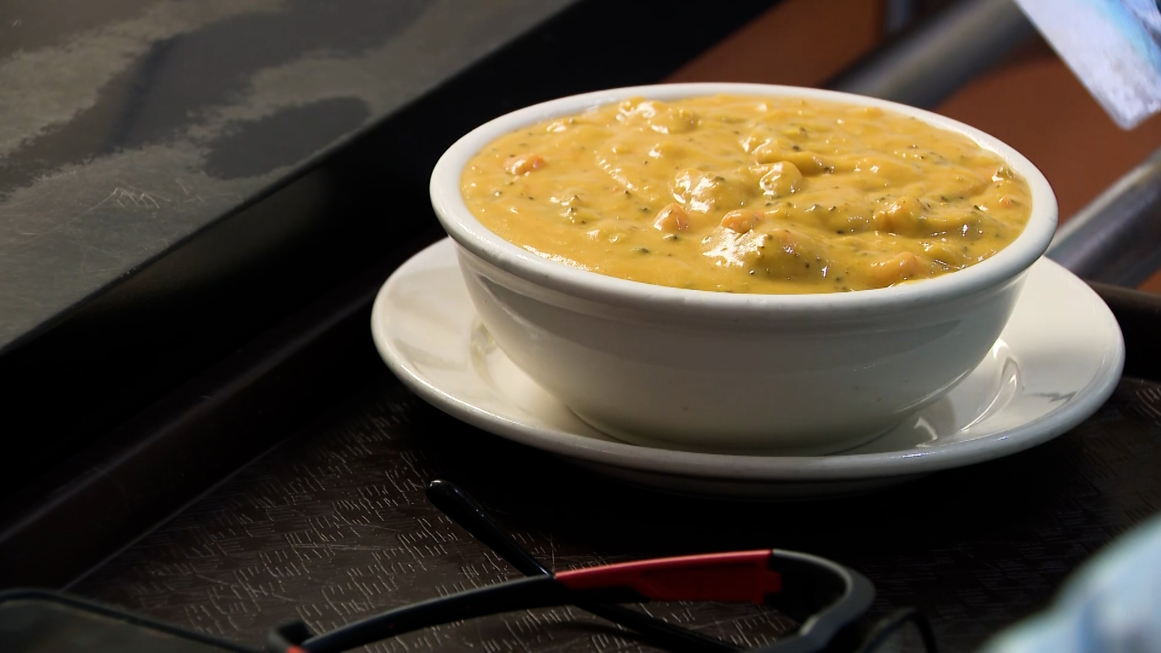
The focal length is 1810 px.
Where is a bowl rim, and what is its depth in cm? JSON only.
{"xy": [731, 301], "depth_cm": 36.6}
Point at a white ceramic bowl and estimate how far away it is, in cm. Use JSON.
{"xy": [733, 335], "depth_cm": 37.2}
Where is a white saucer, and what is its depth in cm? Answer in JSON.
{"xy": [941, 437], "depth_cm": 41.2}
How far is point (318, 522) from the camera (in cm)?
39.6
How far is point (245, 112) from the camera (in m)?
0.49
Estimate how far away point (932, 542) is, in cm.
38.4
